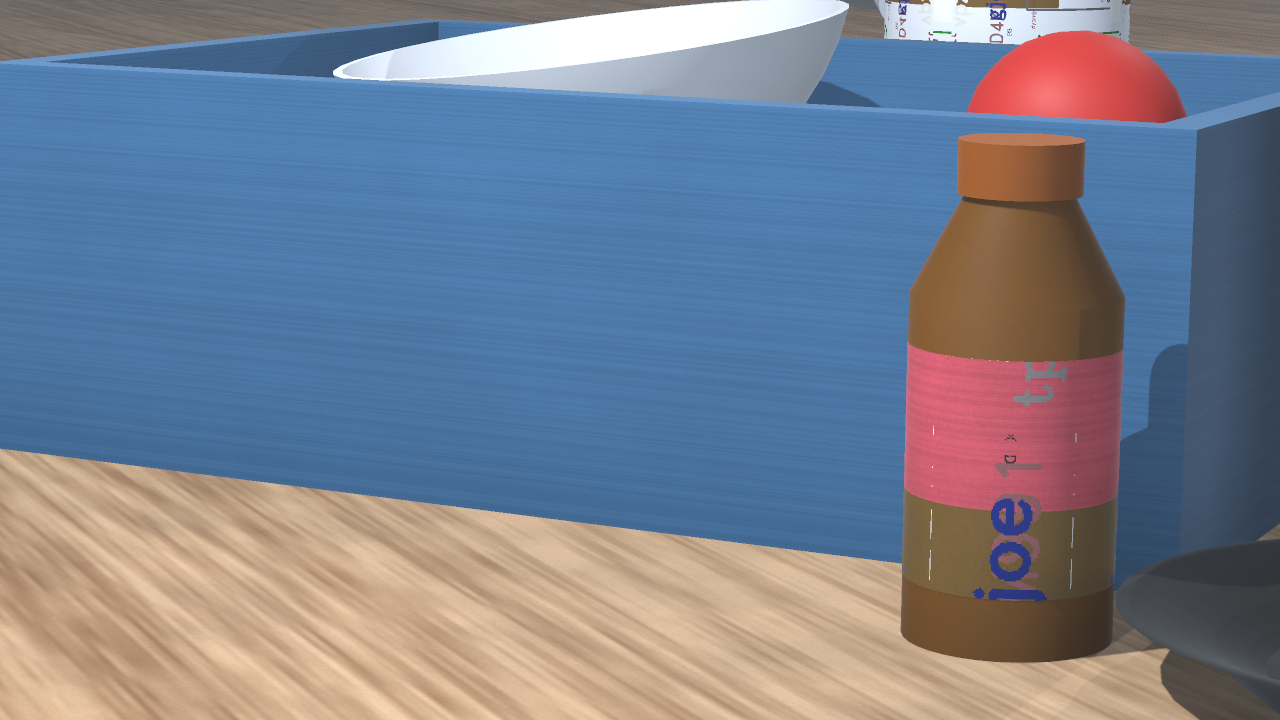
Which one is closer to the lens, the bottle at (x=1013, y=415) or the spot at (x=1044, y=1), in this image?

the bottle at (x=1013, y=415)

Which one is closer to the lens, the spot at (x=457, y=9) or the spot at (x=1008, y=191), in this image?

the spot at (x=1008, y=191)

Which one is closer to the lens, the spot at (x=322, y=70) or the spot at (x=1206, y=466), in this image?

the spot at (x=1206, y=466)

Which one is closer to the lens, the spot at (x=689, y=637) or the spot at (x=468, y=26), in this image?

the spot at (x=689, y=637)

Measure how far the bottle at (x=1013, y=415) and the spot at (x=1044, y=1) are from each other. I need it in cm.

37.8 cm

